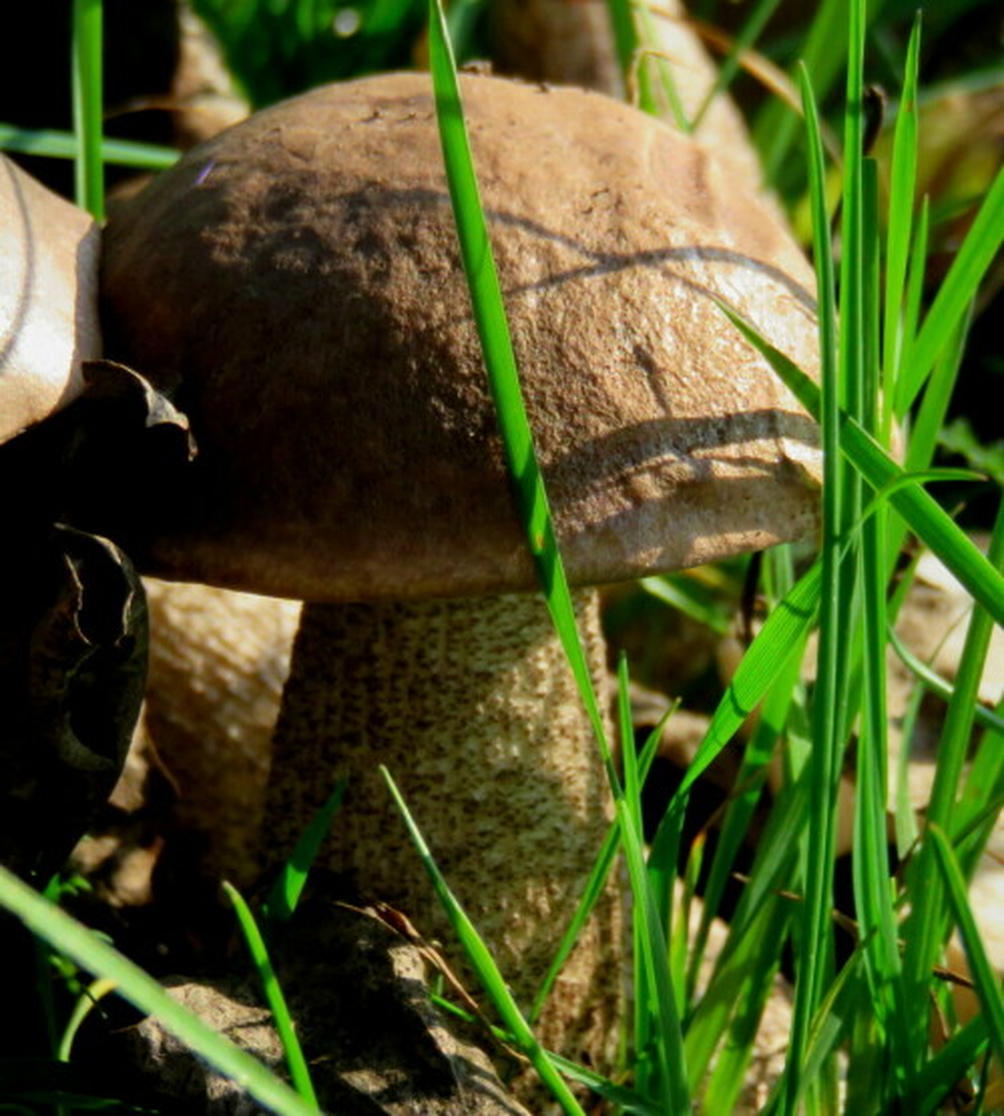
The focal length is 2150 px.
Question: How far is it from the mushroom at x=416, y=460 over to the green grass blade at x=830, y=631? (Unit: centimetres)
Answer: 4.9 cm

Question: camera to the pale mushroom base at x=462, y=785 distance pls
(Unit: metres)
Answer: 0.275 m

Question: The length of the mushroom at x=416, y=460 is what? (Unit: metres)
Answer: 0.110 m

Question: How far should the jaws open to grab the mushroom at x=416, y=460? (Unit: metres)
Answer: 0.077 m

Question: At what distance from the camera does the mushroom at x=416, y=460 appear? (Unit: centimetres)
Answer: 23.3 cm

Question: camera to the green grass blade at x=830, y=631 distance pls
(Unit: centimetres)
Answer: 21.3 cm

